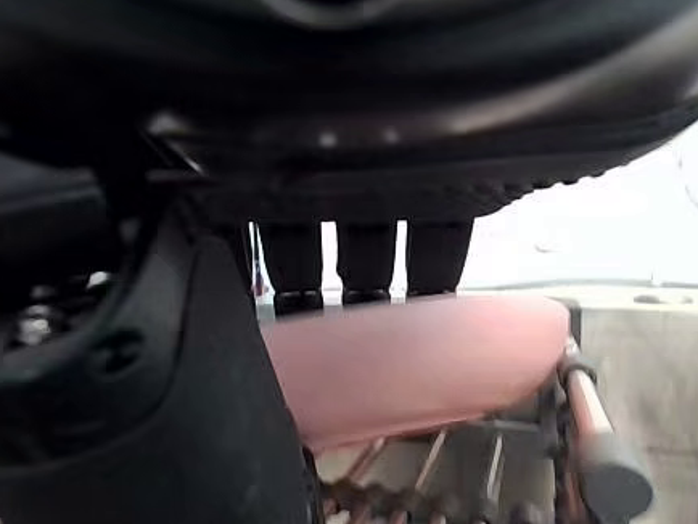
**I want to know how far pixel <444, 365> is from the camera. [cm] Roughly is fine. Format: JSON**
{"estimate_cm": 10}

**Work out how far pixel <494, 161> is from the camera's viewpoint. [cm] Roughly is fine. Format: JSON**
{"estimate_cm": 6}

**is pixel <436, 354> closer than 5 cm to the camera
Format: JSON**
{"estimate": false}

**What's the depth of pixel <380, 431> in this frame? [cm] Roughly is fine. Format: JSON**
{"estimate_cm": 10}

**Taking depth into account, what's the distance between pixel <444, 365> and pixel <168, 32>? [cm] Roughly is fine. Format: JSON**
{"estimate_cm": 8}

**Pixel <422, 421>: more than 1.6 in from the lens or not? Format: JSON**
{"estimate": true}

